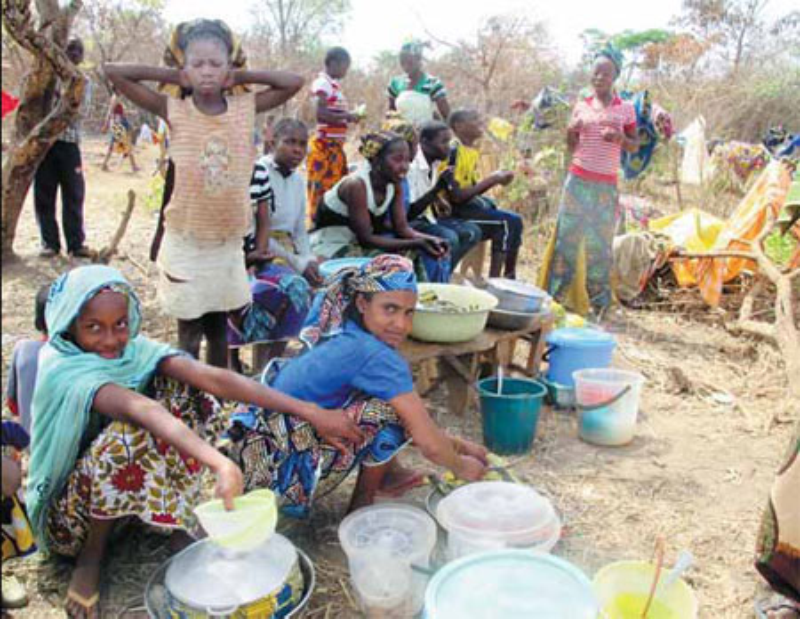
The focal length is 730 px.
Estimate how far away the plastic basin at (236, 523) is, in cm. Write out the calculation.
Edges: (194, 513), (278, 513)
Real size ≈ 19.6 cm
Size in pixels = 278 - 194 = 84 px
Distance = focal length * real size / size in pixels = 730 * 19.6 / 84 = 170.3 cm
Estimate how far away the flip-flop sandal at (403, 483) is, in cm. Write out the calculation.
Edges: (376, 484), (424, 484)
Real size ≈ 17.6 cm
Size in pixels = 424 - 376 = 48 px
Distance = focal length * real size / size in pixels = 730 * 17.6 / 48 = 267.7 cm
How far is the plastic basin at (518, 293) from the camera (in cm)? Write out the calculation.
Edges: (486, 289), (550, 298)
Real size ≈ 32.2 cm
Size in pixels = sqrt((550 - 486)^2 + (298 - 289)^2) = 65 px
Distance = focal length * real size / size in pixels = 730 * 32.2 / 65 = 361.6 cm
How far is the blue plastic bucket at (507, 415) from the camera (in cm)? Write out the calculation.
Edges: (510, 376), (510, 455)
Real size ≈ 33.8 cm
Size in pixels = 455 - 376 = 79 px
Distance = focal length * real size / size in pixels = 730 * 33.8 / 79 = 312.3 cm
